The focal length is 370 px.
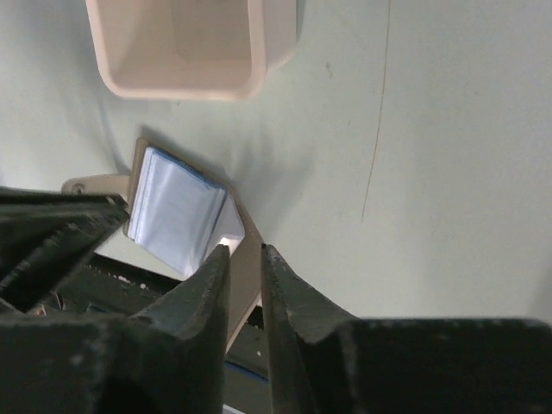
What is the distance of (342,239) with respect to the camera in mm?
248

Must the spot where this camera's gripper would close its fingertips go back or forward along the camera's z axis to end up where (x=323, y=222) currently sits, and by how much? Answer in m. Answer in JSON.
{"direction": "forward", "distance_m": 0.100}

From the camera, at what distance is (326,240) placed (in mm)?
253

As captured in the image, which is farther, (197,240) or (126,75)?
(197,240)

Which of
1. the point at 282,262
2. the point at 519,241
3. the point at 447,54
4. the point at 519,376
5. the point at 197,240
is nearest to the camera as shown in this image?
the point at 519,376

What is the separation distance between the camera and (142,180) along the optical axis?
289 mm

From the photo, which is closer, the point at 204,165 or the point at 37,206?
the point at 37,206

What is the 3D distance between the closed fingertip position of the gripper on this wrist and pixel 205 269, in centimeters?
3.8

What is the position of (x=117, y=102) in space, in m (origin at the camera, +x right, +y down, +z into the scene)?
(-0.122, -0.081, 0.276)

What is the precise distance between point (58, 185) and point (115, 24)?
219mm

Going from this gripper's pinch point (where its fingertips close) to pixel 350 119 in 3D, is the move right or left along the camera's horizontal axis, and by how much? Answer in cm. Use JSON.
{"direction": "right", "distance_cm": 5.4}

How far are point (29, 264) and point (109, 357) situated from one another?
207 millimetres

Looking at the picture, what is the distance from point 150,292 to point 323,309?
309 millimetres

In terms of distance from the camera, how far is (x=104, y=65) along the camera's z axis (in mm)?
189

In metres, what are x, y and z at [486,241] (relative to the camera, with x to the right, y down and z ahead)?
(0.116, 0.019, 0.213)

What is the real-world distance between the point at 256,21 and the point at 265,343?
253 millimetres

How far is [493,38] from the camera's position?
0.573 ft

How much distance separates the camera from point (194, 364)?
0.175 feet

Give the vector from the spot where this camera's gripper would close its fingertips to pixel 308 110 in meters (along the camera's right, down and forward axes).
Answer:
(0.031, -0.075, 0.073)

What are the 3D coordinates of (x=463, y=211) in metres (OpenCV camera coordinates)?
(0.102, 0.003, 0.211)

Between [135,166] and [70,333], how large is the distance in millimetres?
283

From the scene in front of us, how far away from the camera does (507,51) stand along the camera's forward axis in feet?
0.573

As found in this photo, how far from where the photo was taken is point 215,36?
0.222 meters

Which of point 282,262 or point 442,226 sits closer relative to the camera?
point 282,262

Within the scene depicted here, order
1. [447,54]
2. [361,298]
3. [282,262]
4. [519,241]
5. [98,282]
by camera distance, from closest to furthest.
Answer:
[282,262], [447,54], [519,241], [361,298], [98,282]

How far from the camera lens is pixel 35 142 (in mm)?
335

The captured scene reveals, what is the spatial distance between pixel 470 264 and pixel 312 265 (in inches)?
3.83
